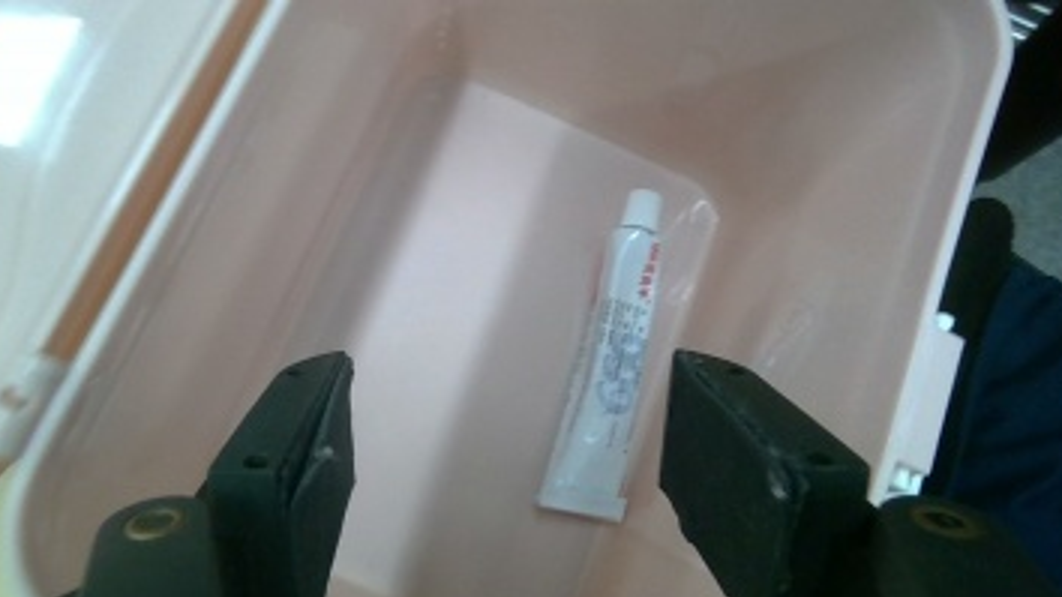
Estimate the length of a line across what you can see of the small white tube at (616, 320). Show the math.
Actual span ≈ 13.0 cm
Edge pixels: (578, 515), (643, 191)
Span in the image = √((643 - 578)² + (515 - 191)²) = 330 px
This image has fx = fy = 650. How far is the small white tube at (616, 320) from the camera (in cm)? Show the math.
Depth = focal length · actual span / span in the image = 650 · 13.0 / 330 = 25.6 cm
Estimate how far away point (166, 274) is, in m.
0.14
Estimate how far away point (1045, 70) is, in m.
0.42
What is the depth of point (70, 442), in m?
0.12
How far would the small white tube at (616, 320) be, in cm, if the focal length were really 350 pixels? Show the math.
Depth = focal length · actual span / span in the image = 350 · 13.0 / 330 = 13.8 cm
